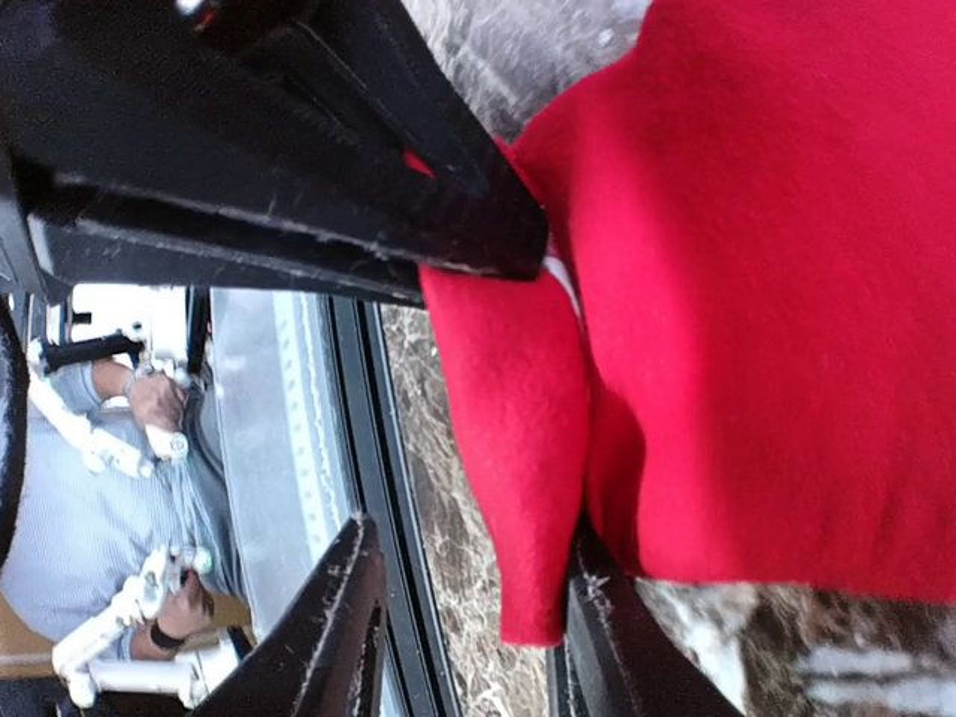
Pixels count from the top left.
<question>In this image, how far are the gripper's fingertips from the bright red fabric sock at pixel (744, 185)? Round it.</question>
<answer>Looks like 7 cm.</answer>
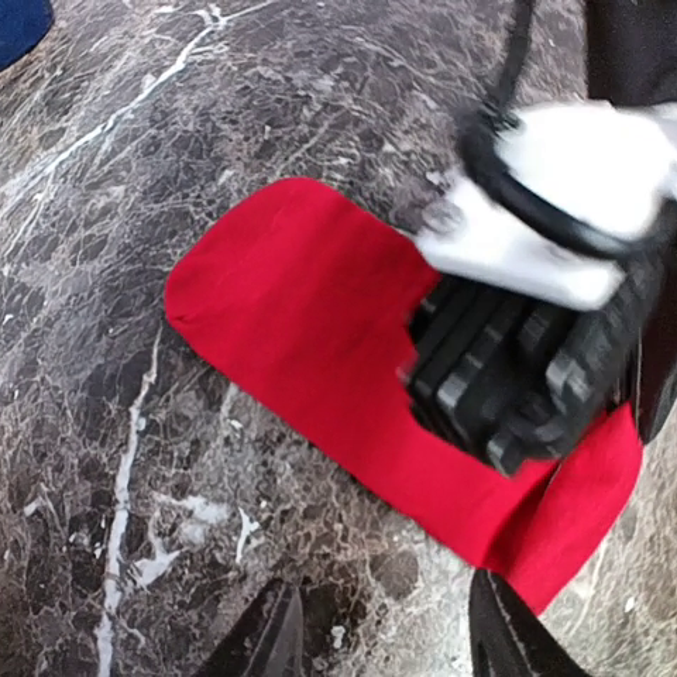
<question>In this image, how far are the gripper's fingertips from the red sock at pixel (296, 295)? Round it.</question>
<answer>Looks like 11 cm.</answer>
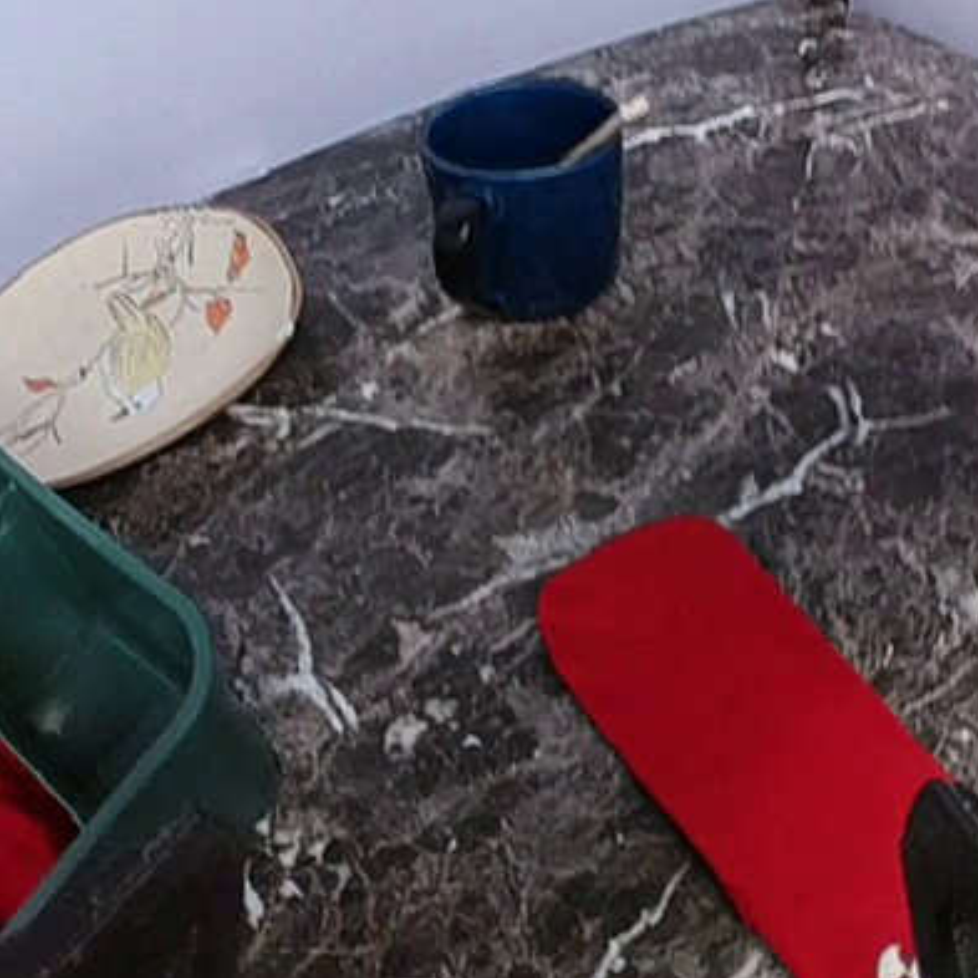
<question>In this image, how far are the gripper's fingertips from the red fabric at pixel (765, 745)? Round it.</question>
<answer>Looks like 17 cm.</answer>
